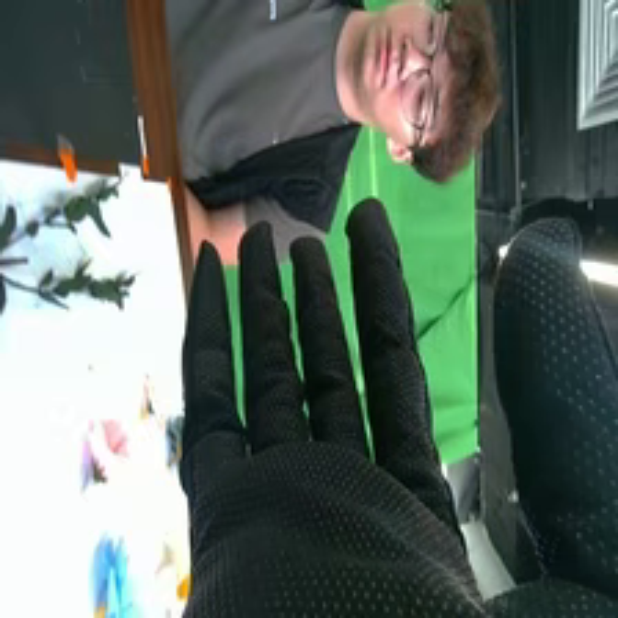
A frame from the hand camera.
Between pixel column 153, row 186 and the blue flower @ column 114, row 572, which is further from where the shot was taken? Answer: Pixel column 153, row 186 lies farther out.
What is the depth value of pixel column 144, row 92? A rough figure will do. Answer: About 36 cm from the camera.
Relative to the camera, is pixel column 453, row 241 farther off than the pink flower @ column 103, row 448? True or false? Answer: true
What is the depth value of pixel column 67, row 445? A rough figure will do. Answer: The depth is 21 cm.
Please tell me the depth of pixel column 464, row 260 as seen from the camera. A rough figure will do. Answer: Pixel column 464, row 260 sits about 144 cm away.
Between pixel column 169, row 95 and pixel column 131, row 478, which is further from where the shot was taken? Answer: Pixel column 169, row 95 lies farther out.
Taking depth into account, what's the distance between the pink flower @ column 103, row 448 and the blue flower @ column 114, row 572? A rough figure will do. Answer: roughly 5 cm
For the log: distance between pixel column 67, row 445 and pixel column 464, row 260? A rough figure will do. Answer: My estimate is 152 cm.
